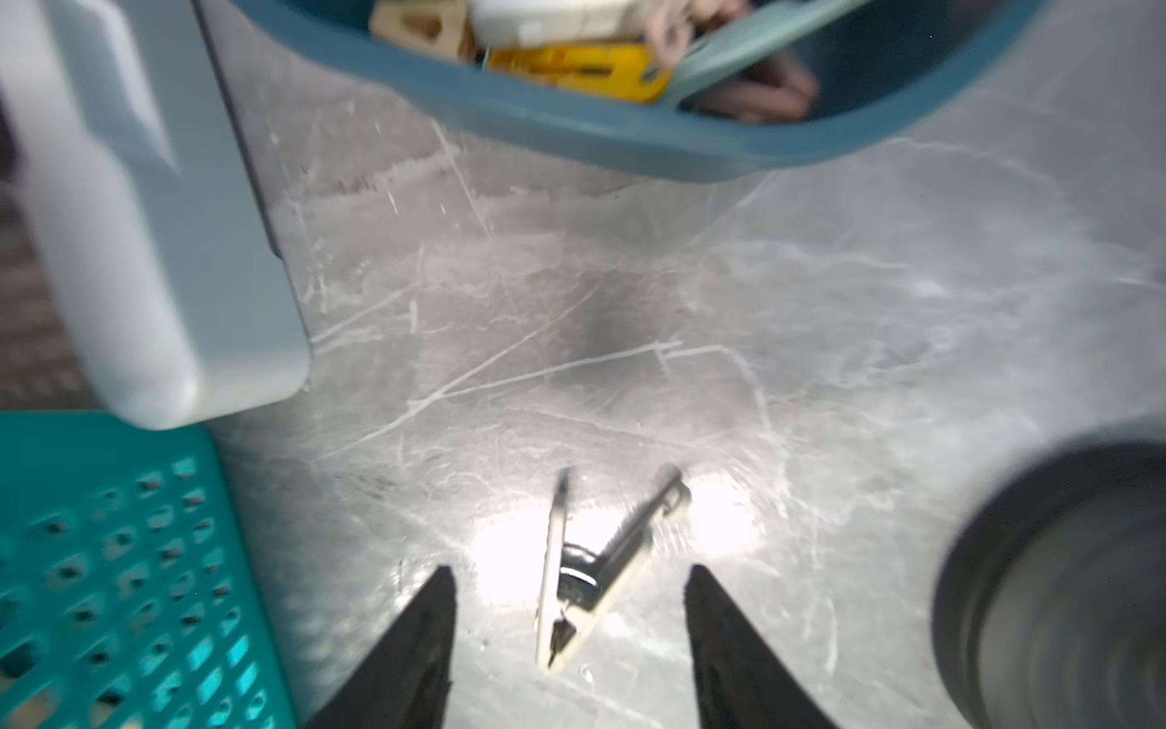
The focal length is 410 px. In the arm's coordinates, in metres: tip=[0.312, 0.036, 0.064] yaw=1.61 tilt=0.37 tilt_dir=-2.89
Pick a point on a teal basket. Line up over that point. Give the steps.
Teal basket: at (135, 639)
Where the gripper would land: (585, 488)
Gap right in the image ~ -0.119 m
Gap up in the image ~ -0.022 m
Image right, in the arm's axes = (cos(yaw), sin(yaw)) = (cos(1.61), sin(1.61)) = (-0.039, 0.999)
Image up, in the arm's axes = (-sin(yaw), cos(yaw)) = (-0.999, -0.039)
Move = gap right * image right + gap up * image up = -0.119 * (-0.039, 0.999) + (-0.022) * (-0.999, -0.039) = (0.027, -0.118) m
New position = tip + move = (0.312, 0.036) + (0.027, -0.118) = (0.339, -0.082) m
Length of the move = sqrt(0.027**2 + (-0.118)**2) = 0.121 m
Lined up to begin with (within 0.02 m)? 0.121 >= 0.02, so no
